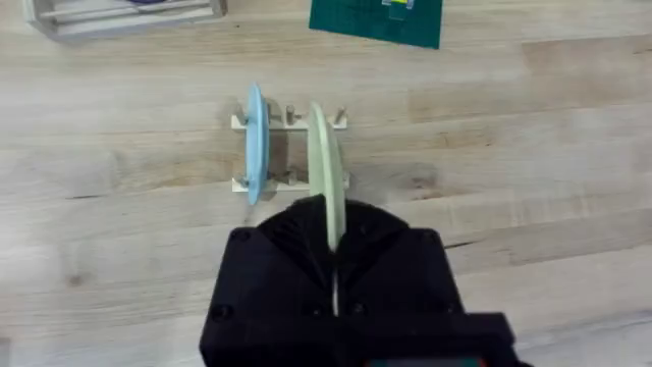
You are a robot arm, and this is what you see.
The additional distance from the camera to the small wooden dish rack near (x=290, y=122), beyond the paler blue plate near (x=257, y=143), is 94 millimetres.
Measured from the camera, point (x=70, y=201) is 385 millimetres away.
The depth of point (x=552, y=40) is 482 millimetres.
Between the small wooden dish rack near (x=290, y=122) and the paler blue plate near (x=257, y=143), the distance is 101 millimetres.
